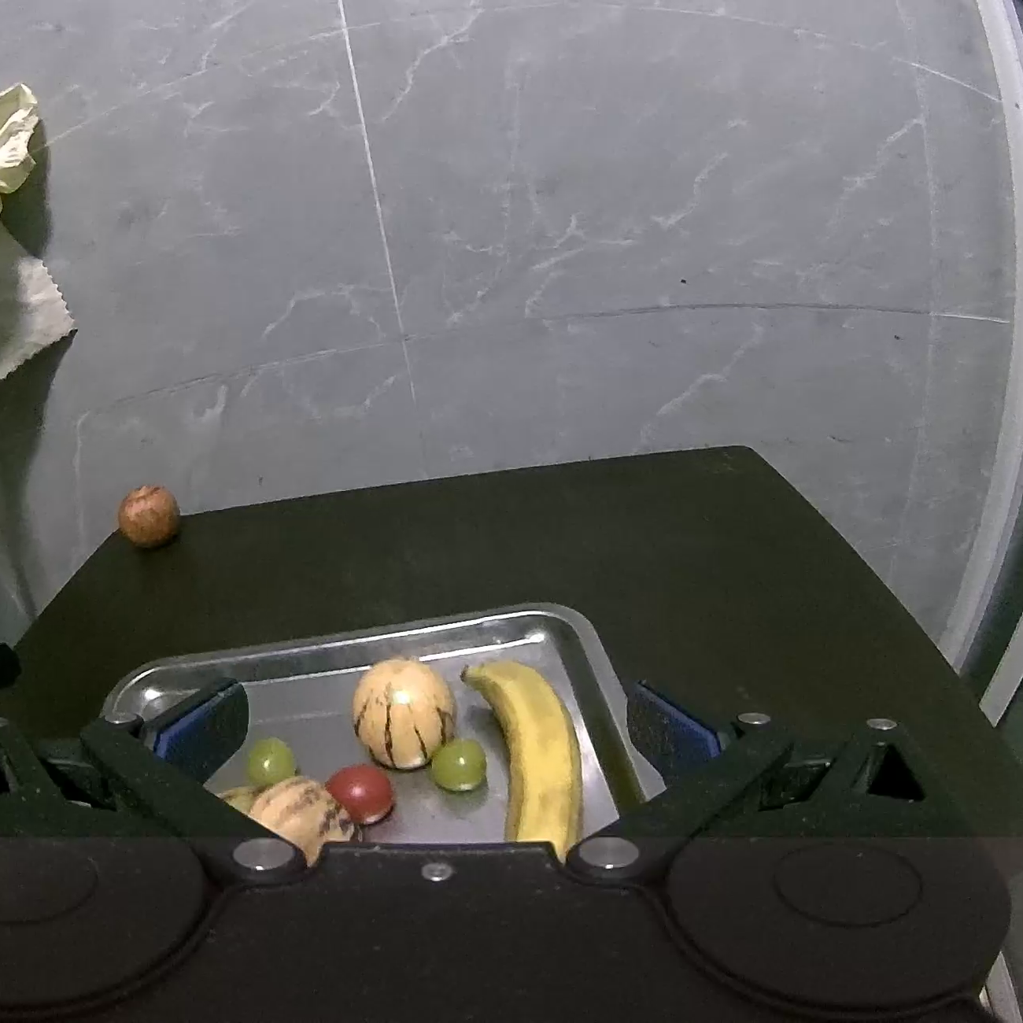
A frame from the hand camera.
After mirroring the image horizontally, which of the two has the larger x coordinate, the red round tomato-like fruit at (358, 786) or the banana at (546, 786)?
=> The red round tomato-like fruit
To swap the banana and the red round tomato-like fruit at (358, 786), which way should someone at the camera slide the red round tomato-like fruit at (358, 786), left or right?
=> Right
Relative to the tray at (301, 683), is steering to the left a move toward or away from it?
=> Toward
